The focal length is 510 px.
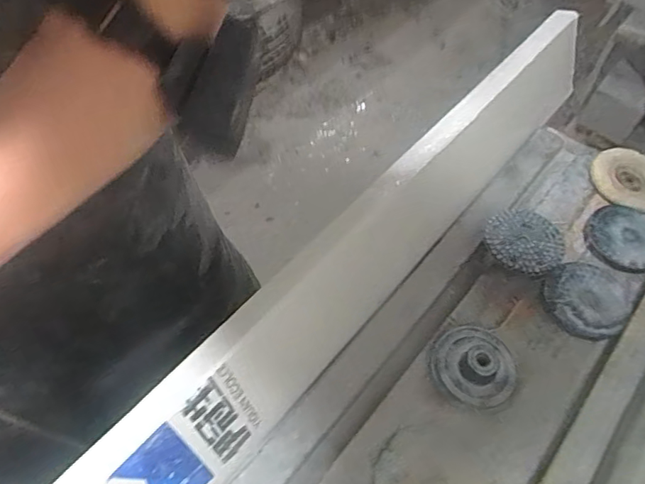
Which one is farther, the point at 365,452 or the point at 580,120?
the point at 580,120

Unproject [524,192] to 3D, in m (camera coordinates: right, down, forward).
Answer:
(0.230, -0.057, 0.592)

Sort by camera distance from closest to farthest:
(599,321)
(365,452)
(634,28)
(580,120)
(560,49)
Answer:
(365,452) → (599,321) → (560,49) → (634,28) → (580,120)

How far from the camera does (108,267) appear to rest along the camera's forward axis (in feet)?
1.580

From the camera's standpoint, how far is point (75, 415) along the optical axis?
1.995 feet

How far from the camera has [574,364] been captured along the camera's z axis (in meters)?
0.482

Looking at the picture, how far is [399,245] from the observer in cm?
53.0

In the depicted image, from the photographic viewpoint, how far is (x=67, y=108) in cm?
24.7

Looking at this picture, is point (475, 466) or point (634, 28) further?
point (634, 28)

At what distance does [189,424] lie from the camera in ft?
1.185

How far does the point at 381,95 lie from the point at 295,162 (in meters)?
0.387

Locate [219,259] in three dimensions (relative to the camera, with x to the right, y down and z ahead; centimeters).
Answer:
(-13.6, 2.3, 67.8)

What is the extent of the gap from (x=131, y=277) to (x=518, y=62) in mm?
487

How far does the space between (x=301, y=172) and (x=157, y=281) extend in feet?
3.173

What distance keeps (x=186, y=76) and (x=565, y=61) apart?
1.955ft

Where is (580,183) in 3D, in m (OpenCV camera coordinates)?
(0.298, -0.068, 0.600)

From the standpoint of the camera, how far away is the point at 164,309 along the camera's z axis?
0.595m

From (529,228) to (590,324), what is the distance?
10.9cm

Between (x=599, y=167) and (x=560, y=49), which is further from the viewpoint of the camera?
(x=560, y=49)

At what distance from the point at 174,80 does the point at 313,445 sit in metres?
0.307

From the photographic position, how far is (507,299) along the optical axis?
1.648ft

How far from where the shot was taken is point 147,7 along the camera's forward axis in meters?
0.249

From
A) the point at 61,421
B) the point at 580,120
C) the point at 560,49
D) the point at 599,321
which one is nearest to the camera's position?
the point at 599,321
